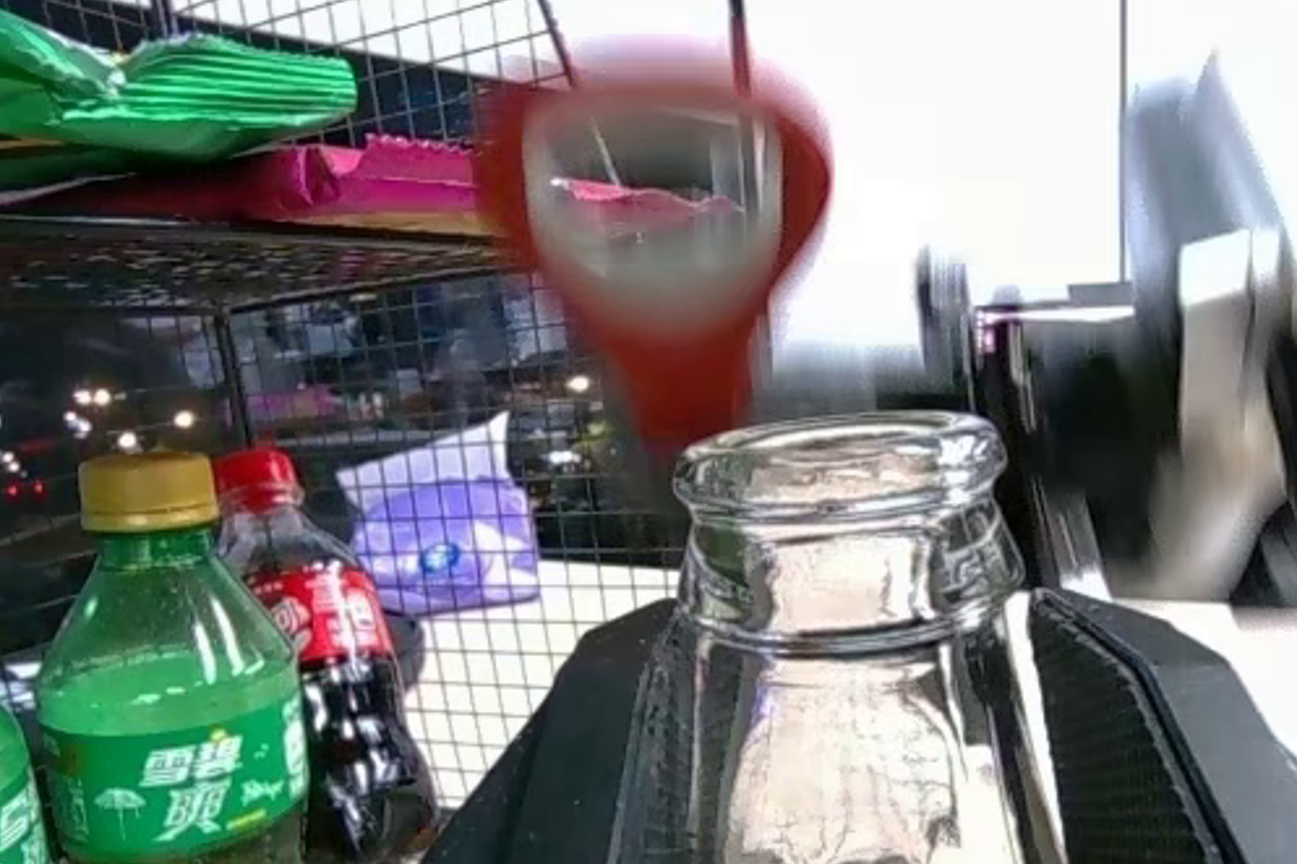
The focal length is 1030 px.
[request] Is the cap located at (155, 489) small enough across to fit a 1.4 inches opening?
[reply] Yes.
